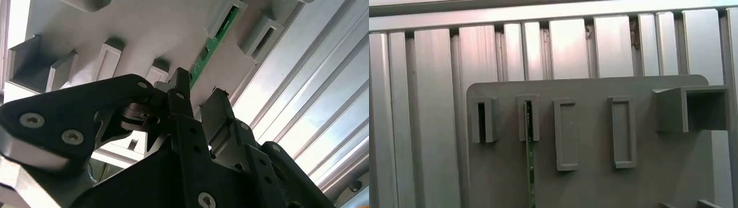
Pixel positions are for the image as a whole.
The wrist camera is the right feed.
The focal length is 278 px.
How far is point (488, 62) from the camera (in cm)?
24.3
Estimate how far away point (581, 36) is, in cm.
24.3
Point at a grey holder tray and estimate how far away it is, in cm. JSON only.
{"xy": [601, 193], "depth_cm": 23.3}
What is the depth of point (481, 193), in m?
0.234
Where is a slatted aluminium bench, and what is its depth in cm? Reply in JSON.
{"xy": [391, 156], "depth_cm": 24.2}
